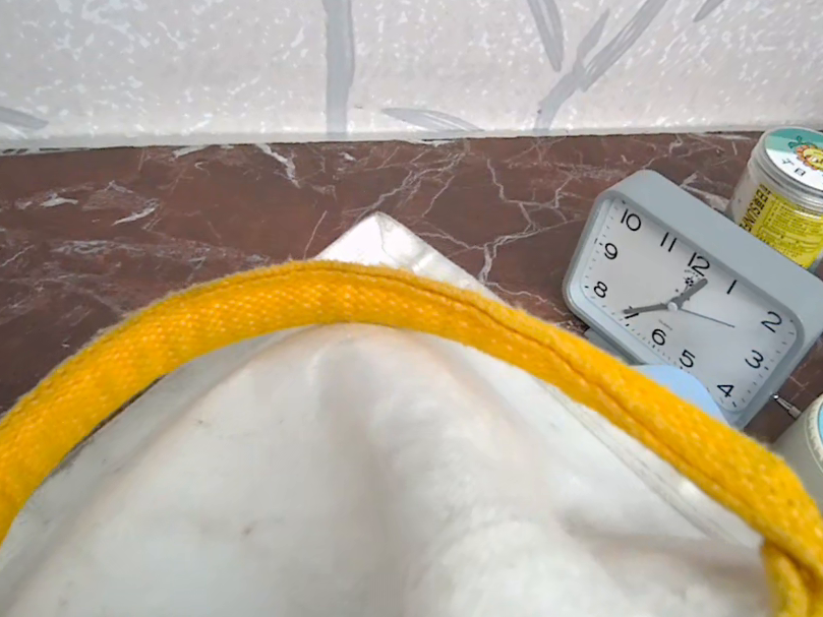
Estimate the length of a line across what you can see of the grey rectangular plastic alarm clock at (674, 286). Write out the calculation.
Physical size ≈ 14.9 cm
Endpoints: (585, 228), (795, 365)
Apparent size = sqrt((795 - 585)^2 + (365 - 228)^2) = 251 px
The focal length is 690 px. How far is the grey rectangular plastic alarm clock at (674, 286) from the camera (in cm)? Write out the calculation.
Distance from the camera = focal length * physical size / apparent size = 690 * 14.9 / 251 = 41.0 cm
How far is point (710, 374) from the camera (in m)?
0.443
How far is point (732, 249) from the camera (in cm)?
40.3
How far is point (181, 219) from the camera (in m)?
0.509
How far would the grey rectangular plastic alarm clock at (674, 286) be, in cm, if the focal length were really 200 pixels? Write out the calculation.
Distance from the camera = focal length * physical size / apparent size = 200 * 14.9 / 251 = 11.9 cm
